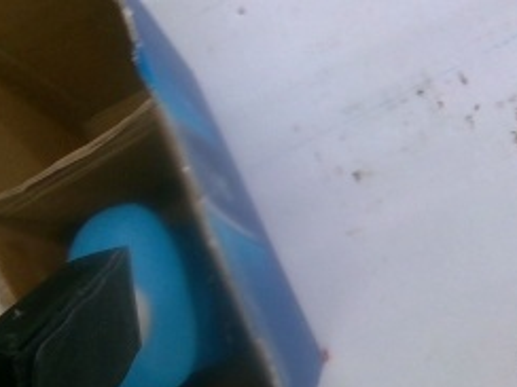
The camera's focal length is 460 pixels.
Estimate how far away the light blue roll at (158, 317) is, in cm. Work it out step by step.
True size ≈ 8.1 cm
Edge pixels: (117, 205), (183, 382)
Size in the image = sqrt((183 - 117)^2 + (382 - 205)^2) = 189 px
Distance from the camera = focal length * true size / size in the image = 460 * 8.1 / 189 = 19.7 cm
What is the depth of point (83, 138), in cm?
35.4
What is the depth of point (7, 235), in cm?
21.3
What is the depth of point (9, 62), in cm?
26.4
